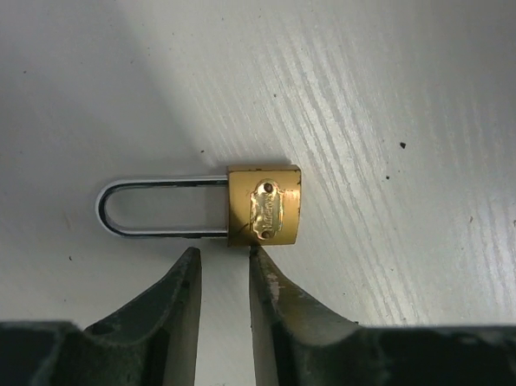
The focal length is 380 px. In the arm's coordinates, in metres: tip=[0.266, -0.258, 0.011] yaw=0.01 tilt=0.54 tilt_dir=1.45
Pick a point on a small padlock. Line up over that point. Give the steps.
Small padlock: pixel (264, 206)
Spot straight below the gripper: (224, 250)
Gap right in the image: about 0.014 m
Gap up in the image: about 0.022 m
Image right, in the arm's axes = (cos(yaw), sin(yaw)) = (cos(0.01), sin(0.01)) = (1.000, 0.010)
Image up, in the arm's axes = (-sin(yaw), cos(yaw)) = (-0.010, 1.000)
Move = gap right * image right + gap up * image up = 0.014 * (1.000, 0.010) + 0.022 * (-0.010, 1.000) = (0.014, 0.022) m
Target = tip + move = (0.266, -0.258) + (0.014, 0.022) = (0.280, -0.236) m
Length of the move = sqrt(0.014^2 + 0.022^2) = 0.026 m
Already lined up (within 0.02 m)? 0.026 >= 0.02, so no
